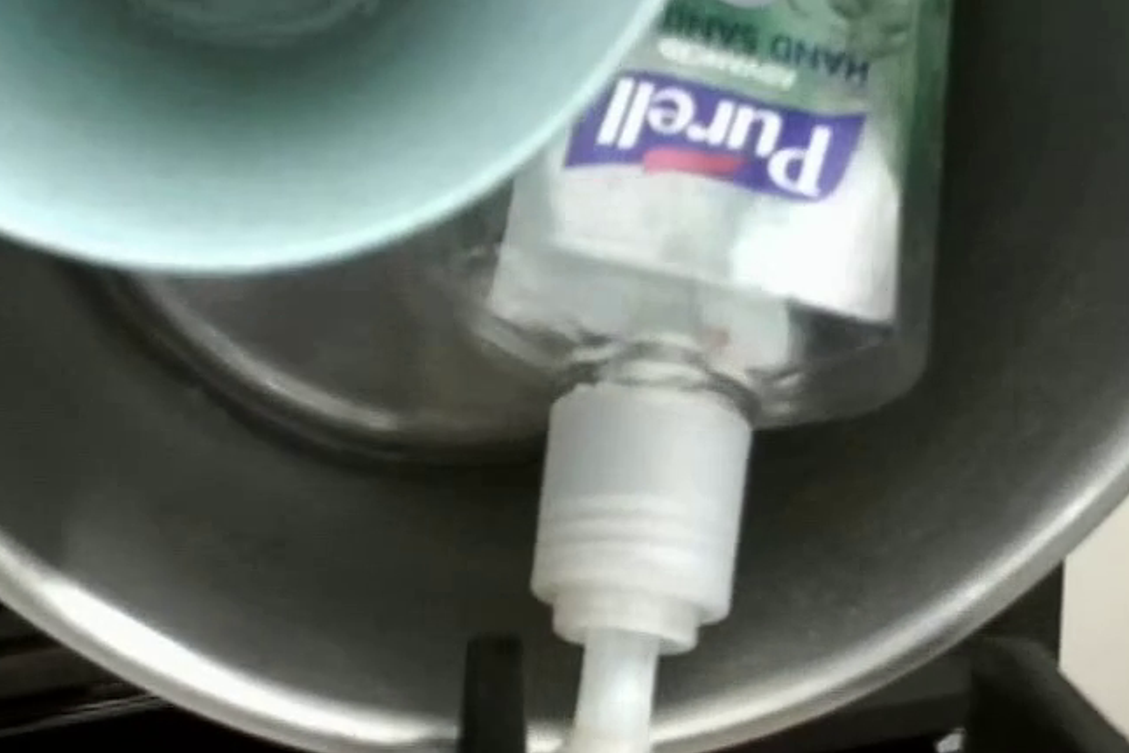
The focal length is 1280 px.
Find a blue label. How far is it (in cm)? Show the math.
Location: (669, 125)
Endpoints: (710, 178), (723, 90)
Span in pixels = sqrt((723 - 710)^2 + (178 - 90)^2) = 89 px
True span: about 1.2 cm
Depth = focal length * true span / span in pixels = 1280 * 1.2 / 89 = 17.3 cm
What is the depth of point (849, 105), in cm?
17.9
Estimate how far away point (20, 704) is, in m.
0.274
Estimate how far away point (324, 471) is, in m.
0.228
